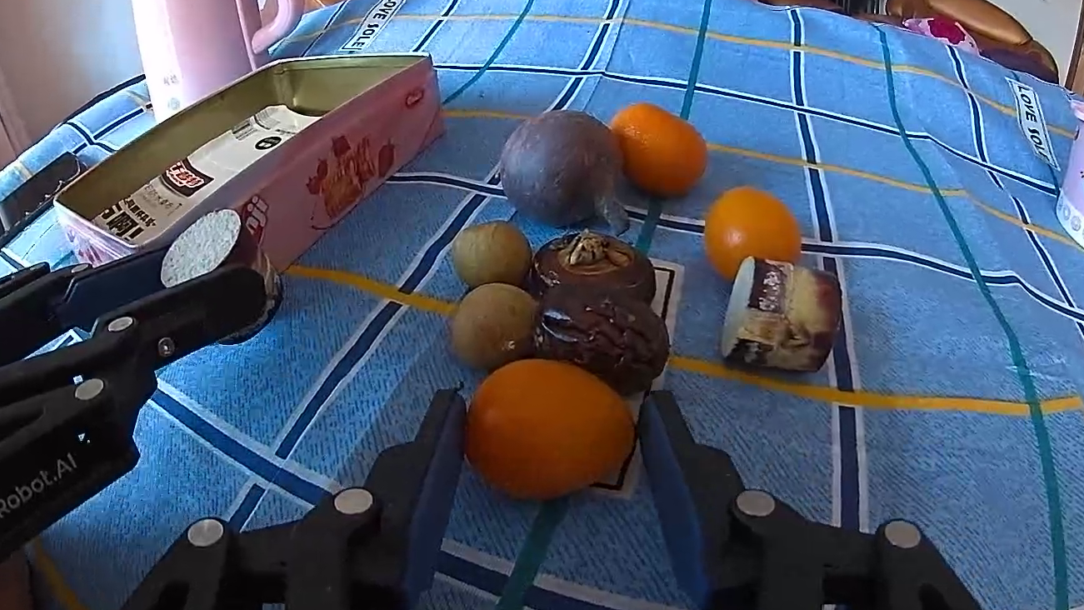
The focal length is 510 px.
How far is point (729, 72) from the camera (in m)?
0.333
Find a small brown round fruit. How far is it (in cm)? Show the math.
Pixel: (494, 320)
Endpoints: (483, 369), (499, 283)
Span in pixels = √((499 − 483)² + (369 − 283)²) = 87 px
True span ≈ 2.5 cm
Depth = focal length × true span / span in pixels = 510 × 2.5 / 87 = 14.7 cm
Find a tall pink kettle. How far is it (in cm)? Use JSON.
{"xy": [202, 33], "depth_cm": 34.7}
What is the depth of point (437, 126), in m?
0.283
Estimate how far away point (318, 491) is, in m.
0.116
